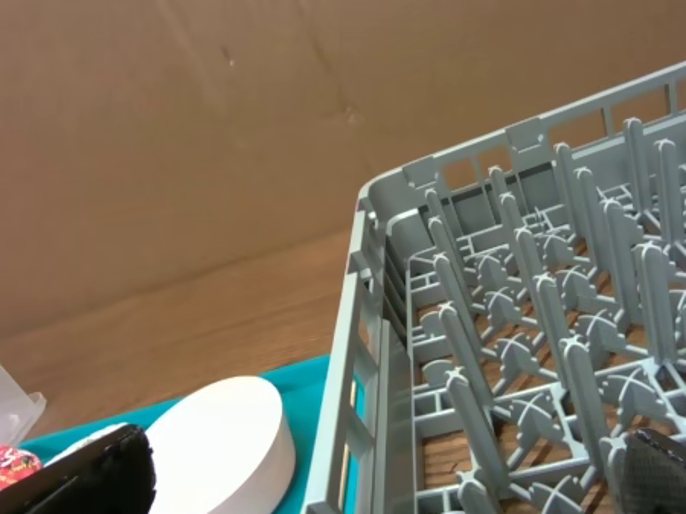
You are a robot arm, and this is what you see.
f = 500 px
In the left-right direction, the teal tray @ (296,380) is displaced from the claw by 8 centimeters to the left.
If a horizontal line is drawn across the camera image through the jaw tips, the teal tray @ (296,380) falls above it.
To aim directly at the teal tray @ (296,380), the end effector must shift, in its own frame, down.
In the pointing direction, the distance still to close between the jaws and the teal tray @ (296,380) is 26 centimeters.
